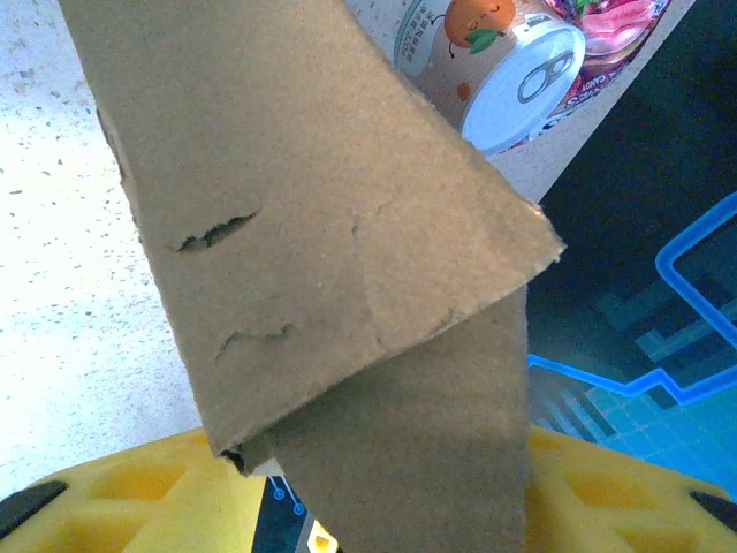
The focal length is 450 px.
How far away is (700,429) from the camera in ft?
1.714

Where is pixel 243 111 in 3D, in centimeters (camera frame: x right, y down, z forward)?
(-2.2, -2.9, 7.7)

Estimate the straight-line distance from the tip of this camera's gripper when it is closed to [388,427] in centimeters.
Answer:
3.0

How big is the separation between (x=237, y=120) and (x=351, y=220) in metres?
0.029

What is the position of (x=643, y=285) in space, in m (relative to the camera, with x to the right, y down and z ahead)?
(0.319, 0.011, 0.516)

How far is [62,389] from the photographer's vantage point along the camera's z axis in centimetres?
31.6

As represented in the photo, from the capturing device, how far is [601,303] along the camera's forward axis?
0.569 m

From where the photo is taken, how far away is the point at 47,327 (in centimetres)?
25.8

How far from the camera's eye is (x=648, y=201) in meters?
0.478

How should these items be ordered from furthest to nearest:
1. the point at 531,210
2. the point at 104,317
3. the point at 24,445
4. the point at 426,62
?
the point at 24,445
the point at 104,317
the point at 426,62
the point at 531,210

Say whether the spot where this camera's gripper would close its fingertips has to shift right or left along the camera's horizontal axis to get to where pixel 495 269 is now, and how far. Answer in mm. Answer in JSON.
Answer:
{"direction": "right", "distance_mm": 17}

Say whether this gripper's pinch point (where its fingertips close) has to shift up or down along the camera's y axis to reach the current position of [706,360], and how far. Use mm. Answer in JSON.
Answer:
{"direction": "down", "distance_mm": 58}

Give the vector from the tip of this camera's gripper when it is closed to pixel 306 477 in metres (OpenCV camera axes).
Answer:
(-0.010, -0.005, -0.028)

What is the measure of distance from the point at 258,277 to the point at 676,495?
6.6cm

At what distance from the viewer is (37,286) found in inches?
9.02

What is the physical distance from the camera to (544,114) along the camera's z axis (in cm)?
25.2

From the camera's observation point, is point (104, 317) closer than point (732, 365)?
Yes

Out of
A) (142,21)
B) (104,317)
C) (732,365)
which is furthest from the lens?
(732,365)

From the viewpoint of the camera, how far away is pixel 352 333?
0.206 ft

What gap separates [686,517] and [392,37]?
234mm

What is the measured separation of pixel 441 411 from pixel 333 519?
0.86 inches

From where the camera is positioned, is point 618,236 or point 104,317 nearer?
point 104,317

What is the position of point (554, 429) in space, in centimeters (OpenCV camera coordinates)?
(30.1, 24.8, 72.2)

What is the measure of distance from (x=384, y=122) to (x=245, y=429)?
5.1 centimetres

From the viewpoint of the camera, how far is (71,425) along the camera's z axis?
0.364 m

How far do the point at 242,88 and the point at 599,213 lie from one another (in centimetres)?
54.0

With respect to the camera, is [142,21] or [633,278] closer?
[142,21]
